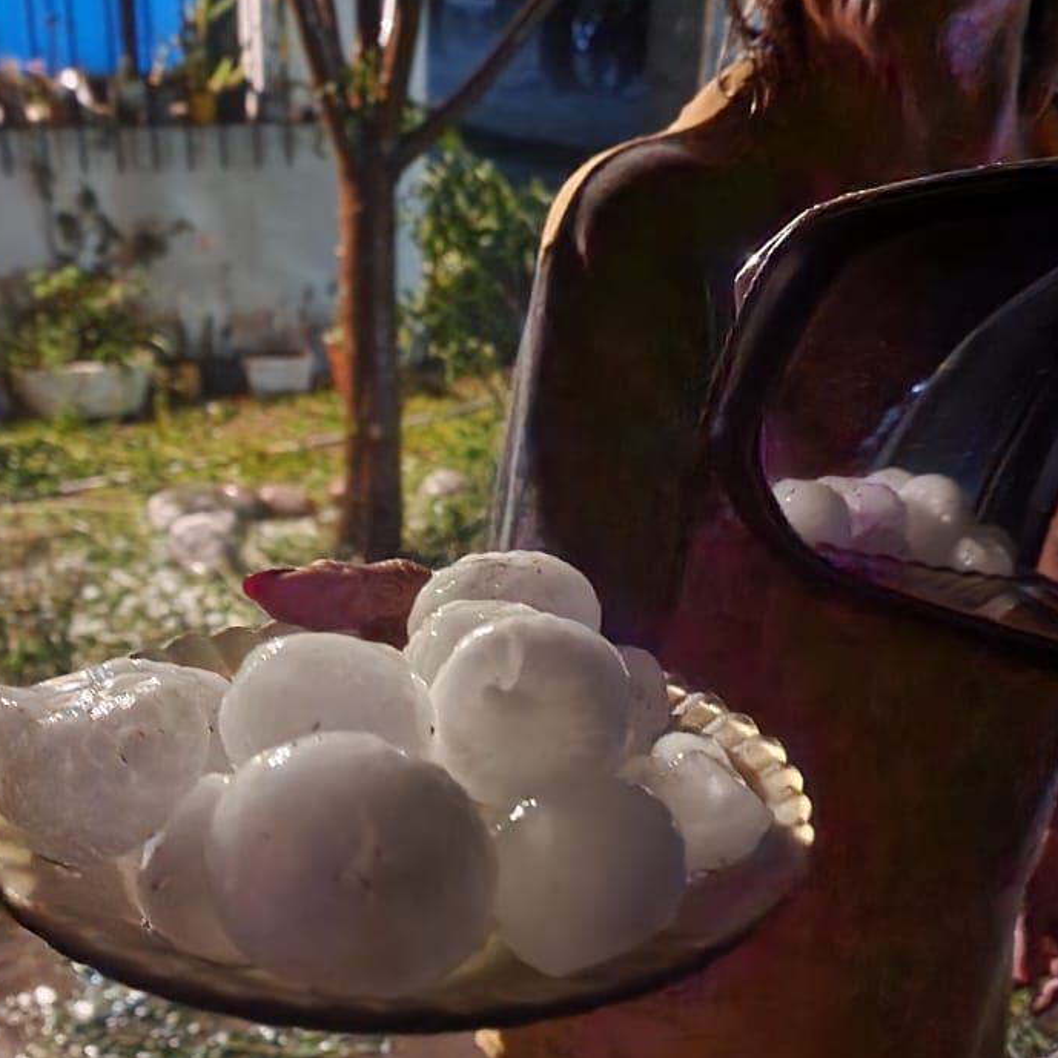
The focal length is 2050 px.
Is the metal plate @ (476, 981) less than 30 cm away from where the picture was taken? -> Nope
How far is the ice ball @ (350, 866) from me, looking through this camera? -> About 55.6 cm
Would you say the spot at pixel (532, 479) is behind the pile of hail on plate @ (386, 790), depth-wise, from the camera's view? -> Yep
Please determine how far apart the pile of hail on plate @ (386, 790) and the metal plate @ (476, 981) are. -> About 5.9 cm
